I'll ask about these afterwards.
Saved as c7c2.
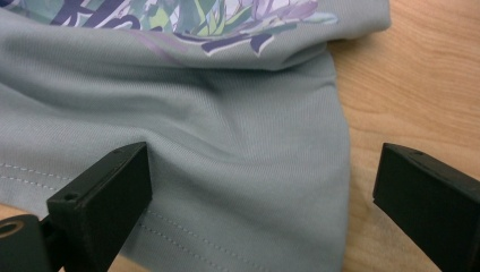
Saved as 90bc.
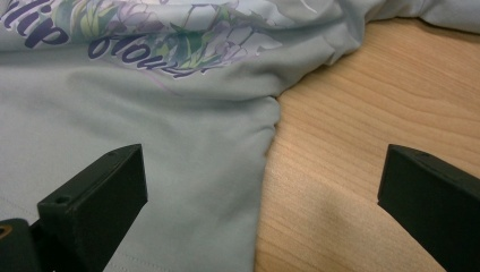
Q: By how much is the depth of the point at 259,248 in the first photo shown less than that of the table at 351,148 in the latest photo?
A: 58 millimeters
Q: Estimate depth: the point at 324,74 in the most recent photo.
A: roughly 160 millimeters
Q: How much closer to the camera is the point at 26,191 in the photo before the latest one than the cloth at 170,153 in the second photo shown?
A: 58 millimeters
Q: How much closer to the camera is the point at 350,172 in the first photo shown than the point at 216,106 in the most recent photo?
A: 55 millimeters
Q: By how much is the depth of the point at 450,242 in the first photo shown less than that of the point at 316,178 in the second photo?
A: 76 millimeters
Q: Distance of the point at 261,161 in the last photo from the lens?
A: roughly 135 millimeters
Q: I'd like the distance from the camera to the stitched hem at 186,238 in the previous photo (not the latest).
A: roughly 83 millimeters
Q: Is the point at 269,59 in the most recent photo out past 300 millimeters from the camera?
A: no
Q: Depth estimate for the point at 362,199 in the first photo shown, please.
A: roughly 99 millimeters
